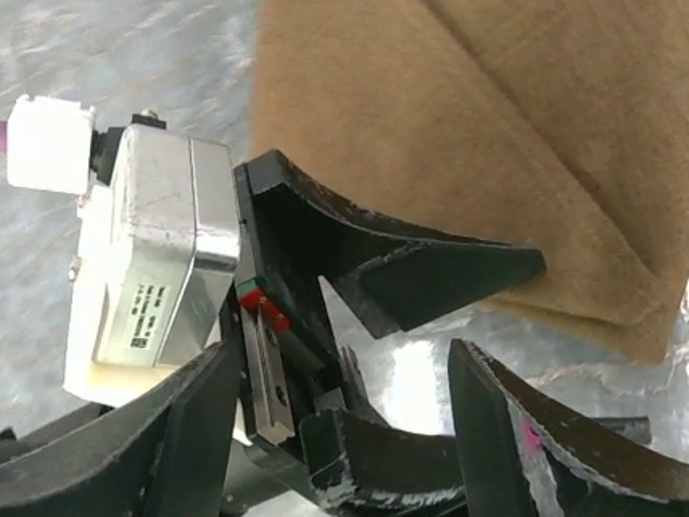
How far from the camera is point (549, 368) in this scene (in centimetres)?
29.6

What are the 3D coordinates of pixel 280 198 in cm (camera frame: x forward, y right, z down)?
(20.9, -2.1, -2.0)

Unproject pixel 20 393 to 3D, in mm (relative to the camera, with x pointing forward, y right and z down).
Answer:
(465, -241, 101)

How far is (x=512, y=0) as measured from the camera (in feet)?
0.92

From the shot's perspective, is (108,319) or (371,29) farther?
(371,29)

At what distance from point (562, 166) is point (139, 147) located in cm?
18.9

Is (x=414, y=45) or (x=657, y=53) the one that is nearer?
(x=657, y=53)

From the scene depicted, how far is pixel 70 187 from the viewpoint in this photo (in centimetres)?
15.2

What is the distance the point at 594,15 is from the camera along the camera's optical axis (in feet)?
0.85

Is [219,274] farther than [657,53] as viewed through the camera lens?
No

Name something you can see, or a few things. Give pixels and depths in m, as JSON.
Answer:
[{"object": "napkin", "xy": [528, 70], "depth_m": 0.276}]

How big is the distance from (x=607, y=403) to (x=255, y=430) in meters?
0.20

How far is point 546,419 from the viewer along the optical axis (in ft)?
0.30

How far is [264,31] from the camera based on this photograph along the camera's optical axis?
13.12 inches

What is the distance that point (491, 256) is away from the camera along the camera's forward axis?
9.70 inches

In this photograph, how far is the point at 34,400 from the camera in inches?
18.07

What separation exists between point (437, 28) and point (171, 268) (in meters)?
0.22

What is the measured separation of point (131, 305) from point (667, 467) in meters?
0.10
